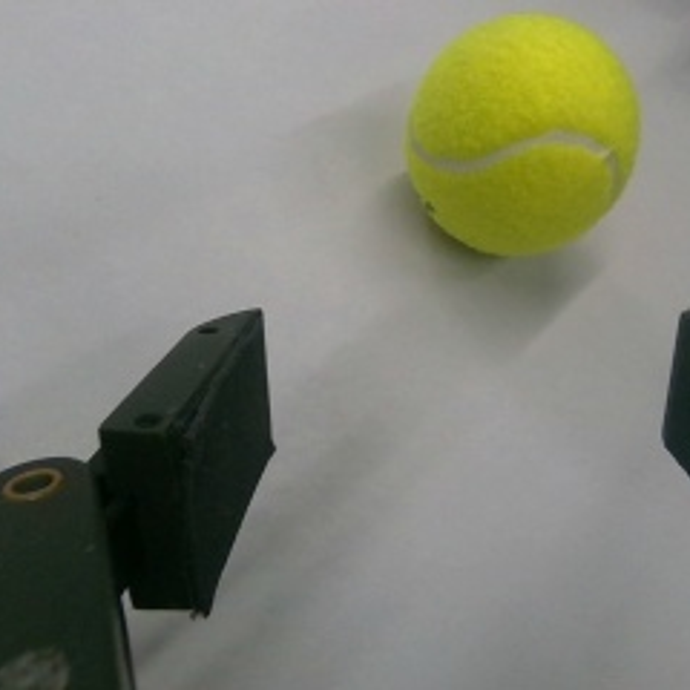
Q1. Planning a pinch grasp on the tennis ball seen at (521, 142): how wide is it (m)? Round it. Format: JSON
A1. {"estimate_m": 0.06}

